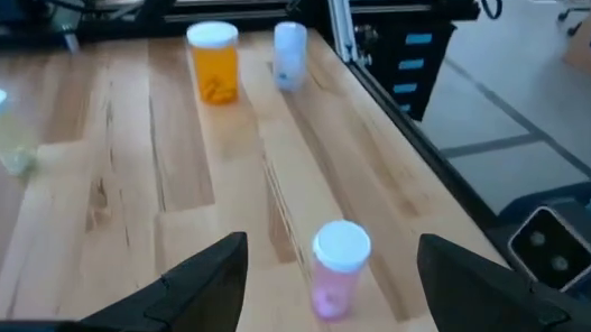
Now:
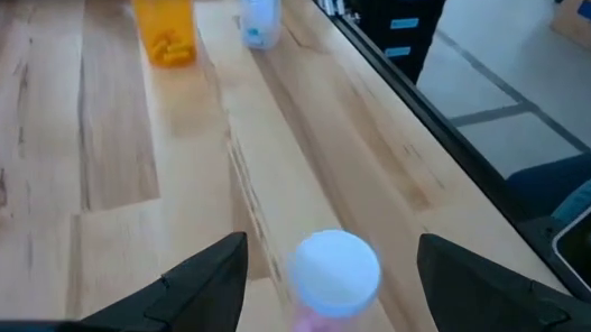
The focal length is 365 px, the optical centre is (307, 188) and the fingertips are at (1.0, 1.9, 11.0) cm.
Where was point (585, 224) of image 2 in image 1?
[528, 229]
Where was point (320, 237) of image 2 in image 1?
[332, 224]
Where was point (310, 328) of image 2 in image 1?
[324, 293]
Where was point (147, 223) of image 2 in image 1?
[207, 221]
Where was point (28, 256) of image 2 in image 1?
[127, 241]
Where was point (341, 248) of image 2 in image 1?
[346, 232]
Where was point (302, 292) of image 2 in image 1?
[318, 268]
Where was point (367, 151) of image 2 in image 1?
[371, 173]
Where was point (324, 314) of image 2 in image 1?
[334, 282]
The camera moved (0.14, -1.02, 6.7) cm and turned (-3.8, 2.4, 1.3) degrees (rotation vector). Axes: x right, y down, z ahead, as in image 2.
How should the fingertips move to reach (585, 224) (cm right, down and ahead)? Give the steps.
Match in image 1: (528, 229)
Lens distortion: small
Without the rotation = (528, 229) rotated by (3.8, -2.4, -1.3) degrees = (507, 199)
Disparity in x = 507 − 585 = -78 px
Pixels from centre = 507 − 307 = 200 px
Depth = (focal length × move right − pixels from centre × move ahead) / disparity = (365 × 0.14 − 200 × 6.7) / (-78) = (51.1 − 1340) / (-78) = -1288.9 / (-78) = 16.5 cm
Right of the camera ≈ 12.8 cm
Down from the camera ≈ 1.7 cm
Offset = (right, down, depth) − fingertips = (12.8, 1.7, 16.5) − (1.0, 1.9, 11.0) = (11.8, -0.2, 5.5) cm
Between the fingers? no
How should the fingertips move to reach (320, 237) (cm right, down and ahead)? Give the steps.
Match in image 1: (332, 224)
Lens distortion: small
Without the rotation = (332, 224) rotated by (3.8, -2.4, -1.3) degrees = (317, 199)
Disparity in y = 199 − 237 = -38 px
Pixels from centre = 199 − 188 = 11 px
Depth = (focal length × move down − pixels from centre × move ahead) / disparity = (365 × (-1.02) − 11 × 6.7) / (-38) = (-372.3 − 73.7) / (-38) = -446 / (-38) = 11.7 cm
Right of the camera = (x − centre x) × depth / focal length = (320 − 307) × 11.7 / 365 = 0.4 cm
Down from the camera = (y − centre y) × depth / focal length = (237 − 188) × 11.7 / 365 = 1.6 cm
Offset = (right, down, depth) − fingertips = (0.4, 1.6, 11.7) − (1.0, 1.9, 11.0) = (-0.6, -0.3, 0.7) cm
Between the fingers? maybe
